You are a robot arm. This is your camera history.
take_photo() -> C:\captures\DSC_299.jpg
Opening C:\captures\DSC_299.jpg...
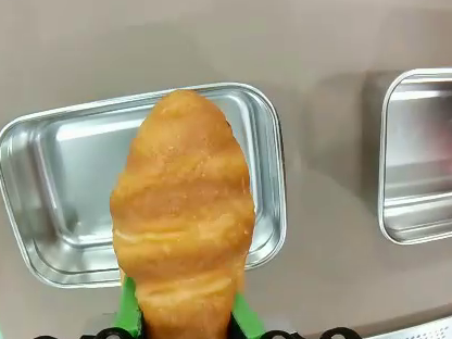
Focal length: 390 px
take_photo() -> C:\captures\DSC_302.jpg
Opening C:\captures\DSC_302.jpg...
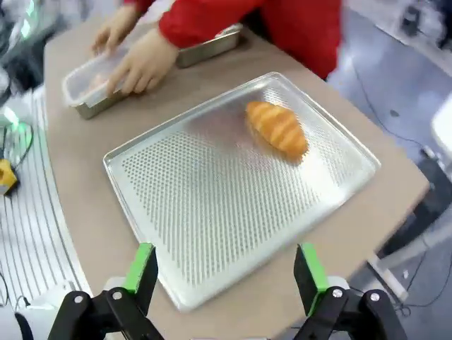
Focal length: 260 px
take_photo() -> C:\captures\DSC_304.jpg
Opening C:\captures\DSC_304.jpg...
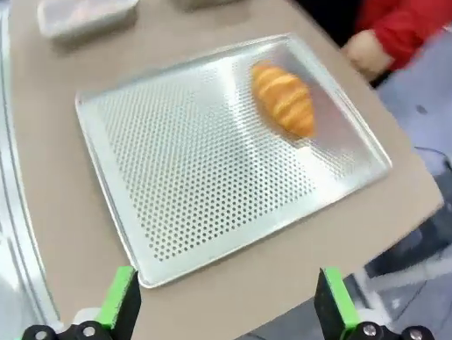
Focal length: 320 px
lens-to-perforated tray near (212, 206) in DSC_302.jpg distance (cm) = 39.0
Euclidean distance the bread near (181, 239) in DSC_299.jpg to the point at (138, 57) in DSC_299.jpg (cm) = 19.5
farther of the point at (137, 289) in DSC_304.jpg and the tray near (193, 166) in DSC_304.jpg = tray near (193, 166) in DSC_304.jpg
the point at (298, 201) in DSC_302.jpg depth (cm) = 38.7
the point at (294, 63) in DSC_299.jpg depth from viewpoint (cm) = 28.3
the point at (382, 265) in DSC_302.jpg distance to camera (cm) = 106.0
